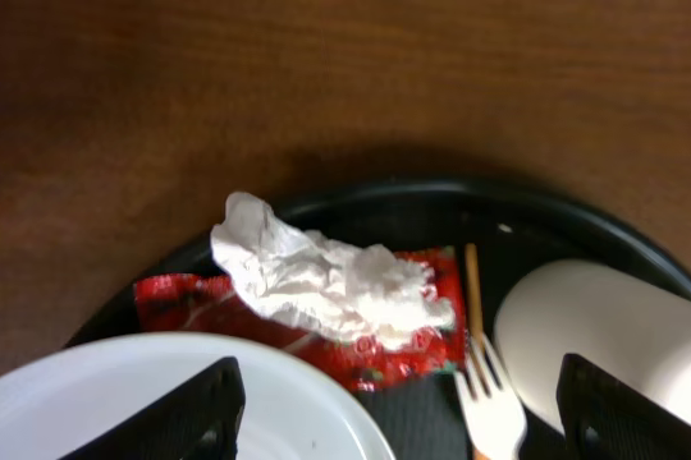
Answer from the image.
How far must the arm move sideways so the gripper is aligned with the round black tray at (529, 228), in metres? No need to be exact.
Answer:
Roughly 0.06 m right for the round black tray at (529, 228).
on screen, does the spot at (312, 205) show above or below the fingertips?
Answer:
The spot at (312, 205) appears above the fingertips in the frame.
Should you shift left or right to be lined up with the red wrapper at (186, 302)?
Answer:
Looks like left.
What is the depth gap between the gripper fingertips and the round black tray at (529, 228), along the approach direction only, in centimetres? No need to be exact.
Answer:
Close to 10 cm.
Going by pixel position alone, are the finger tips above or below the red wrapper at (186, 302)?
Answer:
In the picture, the finger tips are below the red wrapper at (186, 302).
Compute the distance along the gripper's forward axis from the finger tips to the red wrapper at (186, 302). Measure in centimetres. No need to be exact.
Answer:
6 cm forward.
